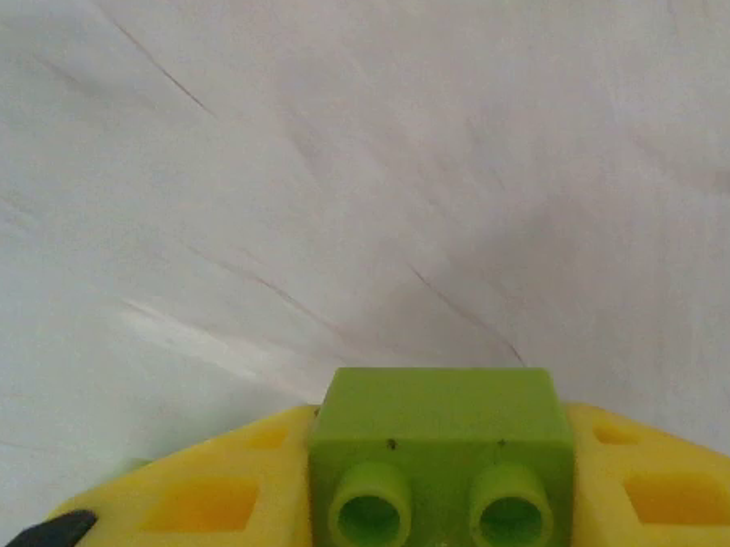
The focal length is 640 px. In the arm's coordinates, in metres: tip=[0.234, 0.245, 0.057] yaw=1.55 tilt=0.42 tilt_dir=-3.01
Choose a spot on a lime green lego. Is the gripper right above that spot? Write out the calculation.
Lime green lego: pixel (441, 460)
Going straight down, the gripper lands at: (439, 441)
Error right in the image ≈ 0.001 m
Error up in the image ≈ 0.005 m (measured parallel to the ground, though from here the point appears below the landing spot)
Image right, in the arm's axes = (cos(yaw), sin(yaw)) = (cos(1.55), sin(1.55)) = (0.021, 1.000)
Image up, in the arm's axes = (-sin(yaw), cos(yaw)) = (-1.000, 0.021)
Move = error right × image right + error up × image up = 0.001 × (0.021, 1.000) + 0.005 × (-1.000, 0.021) = (-0.005, 0.001) m
Target = tip + move = (0.234, 0.245) + (-0.005, 0.001) = (0.229, 0.246) m
Distance to move = √((-0.005)² + 0.001²) = 0.005 m
Lined up (within 0.02 m)? 0.005 < 0.02, so yes
